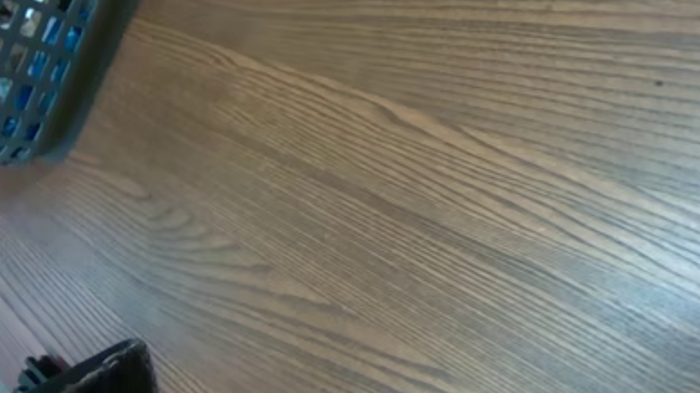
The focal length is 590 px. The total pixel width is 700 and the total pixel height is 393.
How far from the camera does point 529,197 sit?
15.32 inches

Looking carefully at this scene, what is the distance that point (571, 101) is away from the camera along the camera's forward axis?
381 millimetres

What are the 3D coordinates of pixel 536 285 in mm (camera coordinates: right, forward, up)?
(124, 378, -59)

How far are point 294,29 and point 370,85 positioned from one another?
0.110m

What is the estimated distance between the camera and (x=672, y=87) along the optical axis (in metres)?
0.343

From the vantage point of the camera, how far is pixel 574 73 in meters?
0.382

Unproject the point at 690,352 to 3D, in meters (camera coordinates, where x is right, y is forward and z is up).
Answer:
(0.197, 0.319, -0.091)

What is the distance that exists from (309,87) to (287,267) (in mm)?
157

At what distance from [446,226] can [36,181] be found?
548 mm

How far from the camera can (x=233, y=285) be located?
0.538 meters

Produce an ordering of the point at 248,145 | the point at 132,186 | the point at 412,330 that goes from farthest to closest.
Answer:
the point at 132,186
the point at 248,145
the point at 412,330

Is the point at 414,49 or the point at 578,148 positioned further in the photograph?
the point at 414,49

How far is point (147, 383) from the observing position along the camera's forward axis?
0.103m

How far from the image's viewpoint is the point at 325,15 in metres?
0.525

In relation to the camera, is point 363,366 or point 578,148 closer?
point 578,148

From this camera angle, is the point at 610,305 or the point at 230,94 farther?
the point at 230,94

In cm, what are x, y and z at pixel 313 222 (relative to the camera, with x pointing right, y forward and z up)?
(-2.9, 49.7, -2.1)

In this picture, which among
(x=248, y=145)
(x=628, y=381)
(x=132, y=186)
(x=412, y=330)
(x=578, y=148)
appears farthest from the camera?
(x=132, y=186)

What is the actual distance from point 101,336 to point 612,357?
49.8cm

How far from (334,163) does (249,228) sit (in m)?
0.103

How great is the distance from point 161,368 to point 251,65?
292 mm

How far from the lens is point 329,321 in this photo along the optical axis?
0.472 meters

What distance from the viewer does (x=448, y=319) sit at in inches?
16.24
